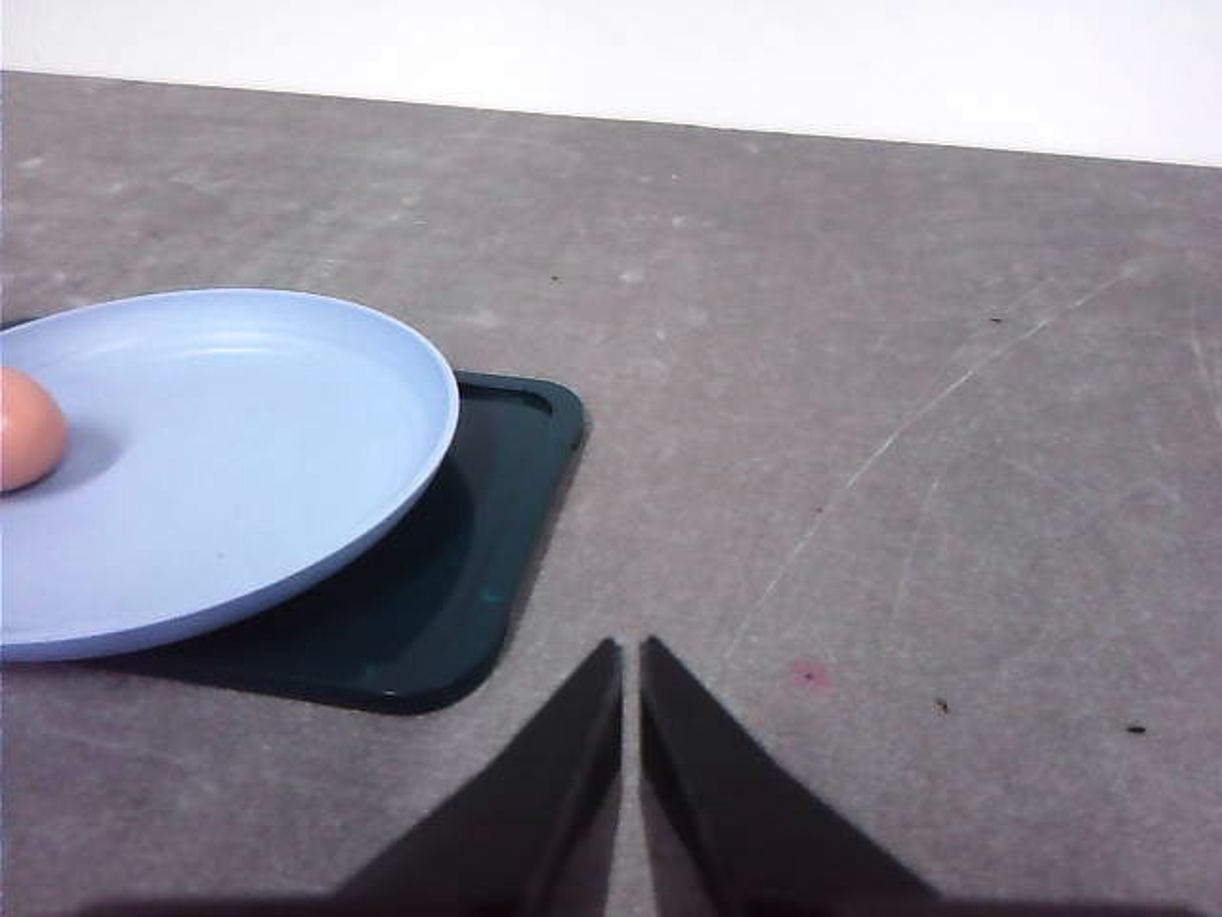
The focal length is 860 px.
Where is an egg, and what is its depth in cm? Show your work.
Pixel: (31, 419)
Edges: (33, 379), (33, 482)
Span in the image = 482 - 379 = 103 px
True span ≈ 3.5 cm
Distance from the camera = focal length * true span / span in the image = 860 * 3.5 / 103 = 29.2 cm
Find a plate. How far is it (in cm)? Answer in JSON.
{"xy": [256, 430], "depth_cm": 32.5}
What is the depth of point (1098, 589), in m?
0.285
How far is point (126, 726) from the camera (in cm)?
23.1
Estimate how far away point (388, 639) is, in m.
0.252
